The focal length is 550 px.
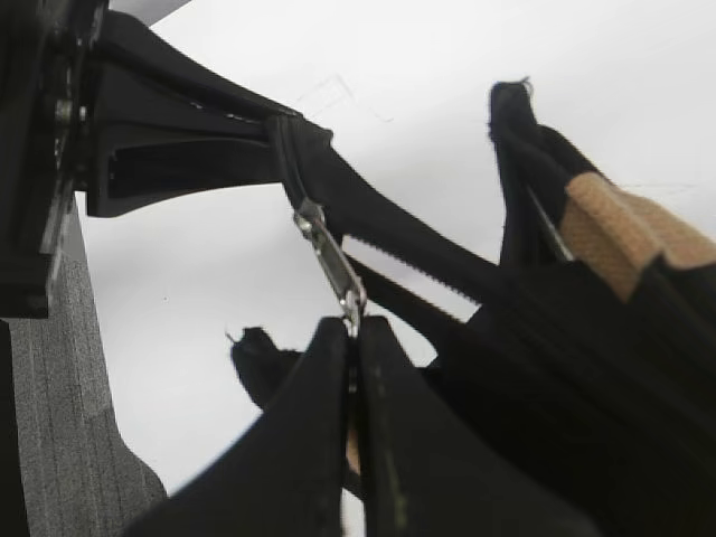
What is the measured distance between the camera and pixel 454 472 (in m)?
0.066

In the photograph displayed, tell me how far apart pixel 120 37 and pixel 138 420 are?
0.840 feet

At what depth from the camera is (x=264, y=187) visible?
0.394 metres

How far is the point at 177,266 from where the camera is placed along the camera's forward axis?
0.392 meters

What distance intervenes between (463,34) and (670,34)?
127 millimetres

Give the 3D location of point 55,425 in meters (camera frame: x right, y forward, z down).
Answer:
(-0.648, 1.176, 0.377)

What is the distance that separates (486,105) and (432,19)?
0.293ft

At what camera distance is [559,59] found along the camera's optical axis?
34.8cm

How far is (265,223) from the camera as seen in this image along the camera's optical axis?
38.0 centimetres

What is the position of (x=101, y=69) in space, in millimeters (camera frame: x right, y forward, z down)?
(-81, 174, -56)

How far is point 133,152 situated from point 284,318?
0.596ft

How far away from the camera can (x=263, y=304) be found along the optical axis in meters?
0.353

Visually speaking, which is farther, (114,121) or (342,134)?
(342,134)

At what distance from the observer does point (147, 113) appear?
0.173 metres

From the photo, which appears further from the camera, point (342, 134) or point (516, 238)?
point (342, 134)

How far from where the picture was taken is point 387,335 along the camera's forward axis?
4.22 inches

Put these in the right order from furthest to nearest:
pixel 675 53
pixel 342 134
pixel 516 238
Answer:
pixel 342 134, pixel 675 53, pixel 516 238

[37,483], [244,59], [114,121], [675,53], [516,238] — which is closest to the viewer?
[516,238]

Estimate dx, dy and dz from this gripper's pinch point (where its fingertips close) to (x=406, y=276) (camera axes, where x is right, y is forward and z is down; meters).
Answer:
(0.029, 0.205, -0.008)

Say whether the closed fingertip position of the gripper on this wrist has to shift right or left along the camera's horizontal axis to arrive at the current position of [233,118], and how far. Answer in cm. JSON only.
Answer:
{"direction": "left", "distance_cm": 4.1}

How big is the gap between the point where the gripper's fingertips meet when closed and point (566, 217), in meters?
0.060

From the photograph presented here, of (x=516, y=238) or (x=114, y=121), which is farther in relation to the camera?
(x=114, y=121)

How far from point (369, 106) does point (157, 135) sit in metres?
0.233

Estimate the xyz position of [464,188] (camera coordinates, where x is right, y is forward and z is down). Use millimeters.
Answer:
(64, 334, -36)

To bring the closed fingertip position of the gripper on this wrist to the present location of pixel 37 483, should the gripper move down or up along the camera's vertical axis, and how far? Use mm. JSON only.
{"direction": "down", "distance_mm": 457}

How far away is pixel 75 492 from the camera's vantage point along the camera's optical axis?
1.096 m

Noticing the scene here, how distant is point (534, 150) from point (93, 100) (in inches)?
5.19
